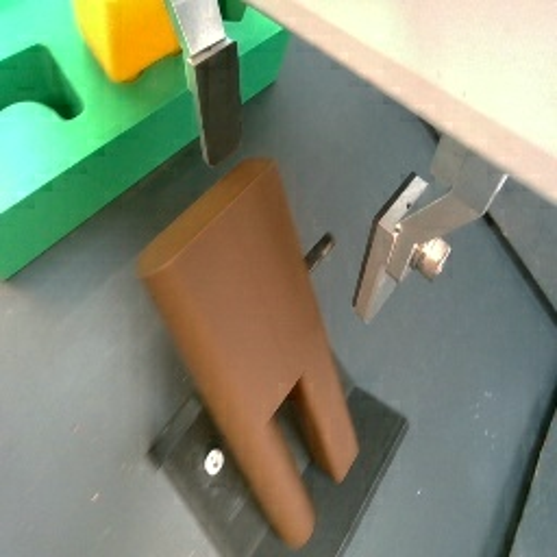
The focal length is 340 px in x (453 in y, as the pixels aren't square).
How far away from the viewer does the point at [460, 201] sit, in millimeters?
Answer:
It's about 92 mm away.
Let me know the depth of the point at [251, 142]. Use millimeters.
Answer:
Somewhere near 271 mm.
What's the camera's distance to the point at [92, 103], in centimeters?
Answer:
Somewhere near 18.4 cm.
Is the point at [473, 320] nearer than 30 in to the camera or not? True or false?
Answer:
true
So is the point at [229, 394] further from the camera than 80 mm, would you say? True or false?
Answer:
true
